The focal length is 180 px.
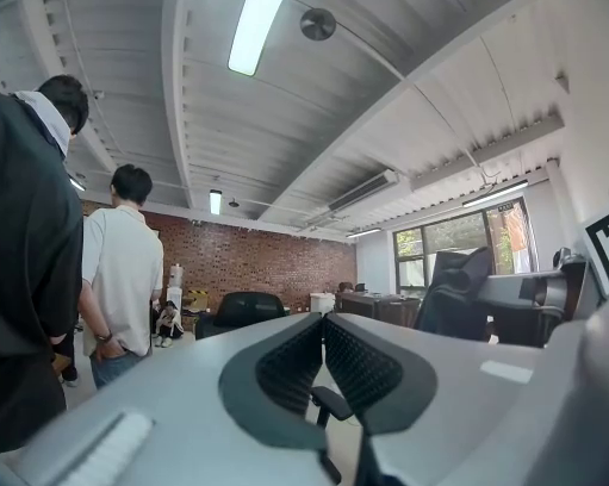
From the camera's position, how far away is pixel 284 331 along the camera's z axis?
86 mm

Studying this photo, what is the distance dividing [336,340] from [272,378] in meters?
0.044

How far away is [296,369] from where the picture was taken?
8.3 centimetres

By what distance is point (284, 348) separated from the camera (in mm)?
76

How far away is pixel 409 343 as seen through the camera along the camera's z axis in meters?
0.067

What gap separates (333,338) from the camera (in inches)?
4.01

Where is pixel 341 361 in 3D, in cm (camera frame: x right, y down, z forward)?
(2.0, 6.8, 9.2)

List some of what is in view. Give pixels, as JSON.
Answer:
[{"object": "white shirt", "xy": [122, 275]}, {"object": "chair", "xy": [243, 307]}]

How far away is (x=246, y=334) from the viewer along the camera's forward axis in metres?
0.082

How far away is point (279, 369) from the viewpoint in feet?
0.240

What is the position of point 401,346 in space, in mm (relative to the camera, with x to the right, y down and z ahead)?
(40, 45, 66)

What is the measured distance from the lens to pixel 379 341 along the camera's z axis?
73 mm
